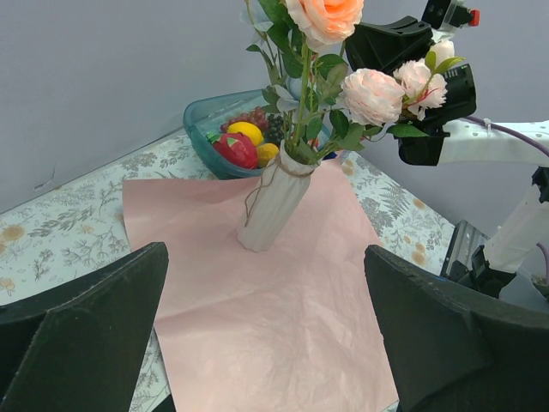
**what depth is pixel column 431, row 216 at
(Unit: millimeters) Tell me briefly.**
Pixel column 431, row 216 sits 973 mm from the camera.

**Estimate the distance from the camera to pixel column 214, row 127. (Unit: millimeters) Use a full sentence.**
Judging by eye, pixel column 214, row 127 is 864 mm from the camera.

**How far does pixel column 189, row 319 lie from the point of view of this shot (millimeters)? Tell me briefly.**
Pixel column 189, row 319 sits 545 mm from the camera.

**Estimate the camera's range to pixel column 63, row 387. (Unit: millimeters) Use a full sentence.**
From the lens, pixel column 63, row 387 is about 75 mm away.

